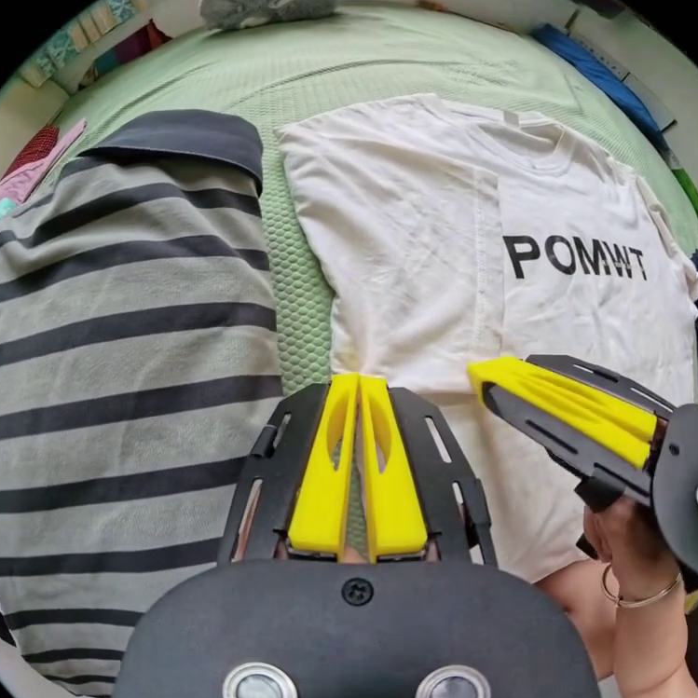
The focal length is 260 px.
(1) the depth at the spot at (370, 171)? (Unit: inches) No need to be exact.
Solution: Roughly 10 in.
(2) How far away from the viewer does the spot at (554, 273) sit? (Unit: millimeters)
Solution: 247 mm from the camera.
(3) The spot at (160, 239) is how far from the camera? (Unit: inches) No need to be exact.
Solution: About 5 in.
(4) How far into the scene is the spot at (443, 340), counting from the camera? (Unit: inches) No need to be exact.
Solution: 9 in, roughly.
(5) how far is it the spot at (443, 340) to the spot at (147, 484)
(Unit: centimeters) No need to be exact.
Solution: roughly 25 cm
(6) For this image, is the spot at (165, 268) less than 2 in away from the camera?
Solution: No
